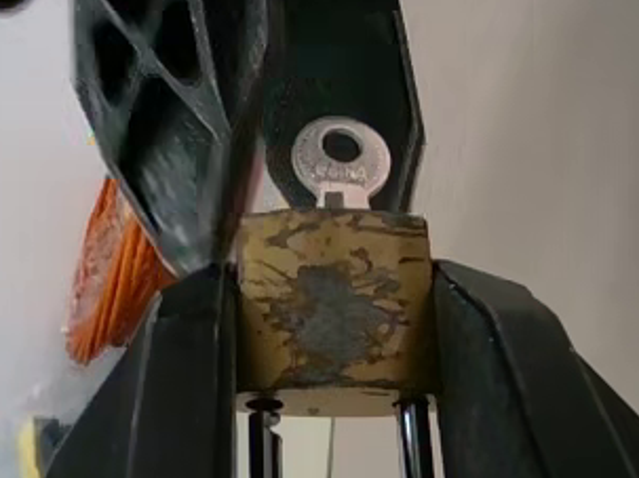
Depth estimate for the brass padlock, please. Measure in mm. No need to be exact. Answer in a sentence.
Its depth is about 91 millimeters.
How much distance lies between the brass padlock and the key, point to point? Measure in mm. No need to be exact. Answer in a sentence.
That's roughly 33 millimeters.
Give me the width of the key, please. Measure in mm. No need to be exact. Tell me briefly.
Probably around 14 millimeters.
